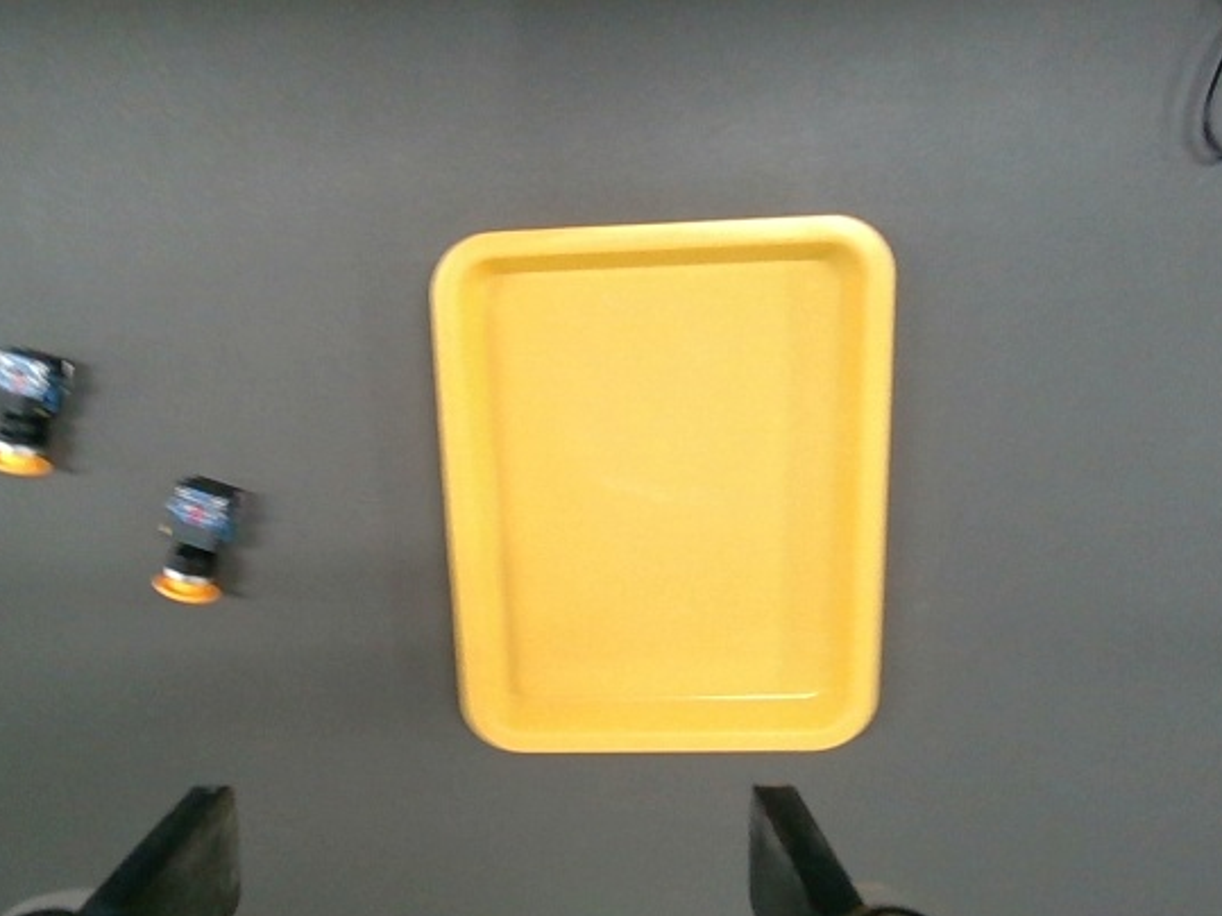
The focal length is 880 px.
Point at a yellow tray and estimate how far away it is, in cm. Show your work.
Location: (665, 484)
Opposite edges: (663, 225), (663, 751)
Apparent span = 751 - 225 = 526 px
True span ~ 33.2 cm
Depth = focal length * true span / apparent span = 880 * 33.2 / 526 = 55.5 cm
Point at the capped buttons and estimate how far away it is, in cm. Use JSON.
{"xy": [26, 409], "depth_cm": 56.6}
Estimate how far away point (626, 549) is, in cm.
57.5
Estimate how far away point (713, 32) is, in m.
0.499
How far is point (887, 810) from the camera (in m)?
0.609
